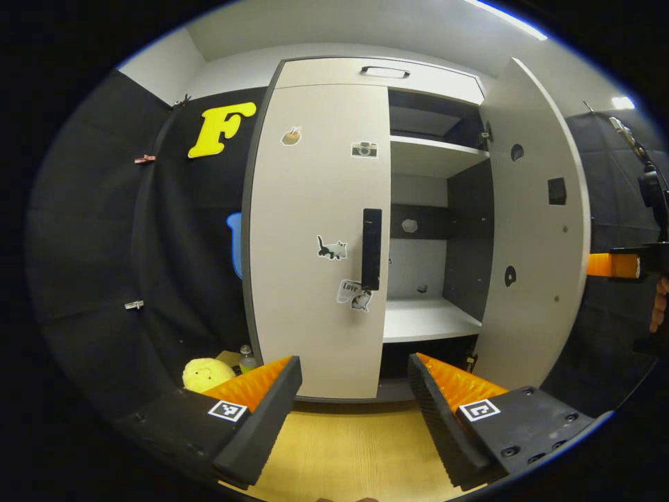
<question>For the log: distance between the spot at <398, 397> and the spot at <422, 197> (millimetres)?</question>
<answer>Approximately 673 mm.</answer>
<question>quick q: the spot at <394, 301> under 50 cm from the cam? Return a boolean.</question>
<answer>False</answer>
